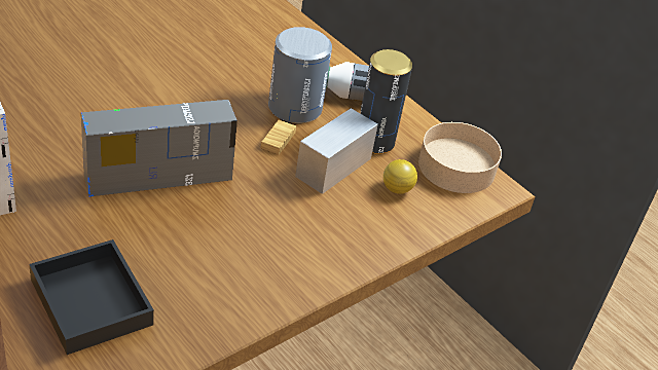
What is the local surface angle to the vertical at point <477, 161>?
90°

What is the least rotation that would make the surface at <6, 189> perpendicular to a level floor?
0°

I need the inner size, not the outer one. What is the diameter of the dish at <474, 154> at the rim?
10 cm

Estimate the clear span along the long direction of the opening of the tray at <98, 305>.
10 cm

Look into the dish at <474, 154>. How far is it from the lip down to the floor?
3 cm

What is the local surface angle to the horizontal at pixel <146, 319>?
89°

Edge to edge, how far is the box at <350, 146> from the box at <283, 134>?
4 cm

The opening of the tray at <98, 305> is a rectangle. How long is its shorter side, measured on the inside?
8 cm

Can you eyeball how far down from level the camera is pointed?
41°

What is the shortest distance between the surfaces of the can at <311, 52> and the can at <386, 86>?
6 cm

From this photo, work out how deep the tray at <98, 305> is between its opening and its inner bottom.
2 cm

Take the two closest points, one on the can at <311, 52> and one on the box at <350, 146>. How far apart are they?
6 cm

